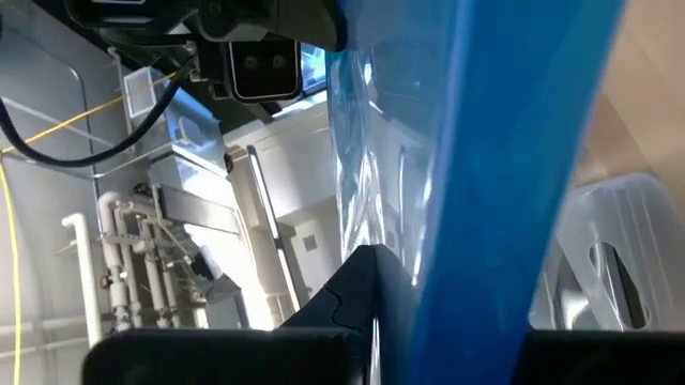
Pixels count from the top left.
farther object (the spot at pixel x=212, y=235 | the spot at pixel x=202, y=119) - the spot at pixel x=202, y=119
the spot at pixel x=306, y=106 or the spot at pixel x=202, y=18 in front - the spot at pixel x=202, y=18
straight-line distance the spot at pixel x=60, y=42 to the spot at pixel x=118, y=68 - 0.53 metres
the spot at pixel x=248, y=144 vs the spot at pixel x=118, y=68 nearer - the spot at pixel x=118, y=68
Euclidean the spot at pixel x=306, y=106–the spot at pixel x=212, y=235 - 2.26 metres
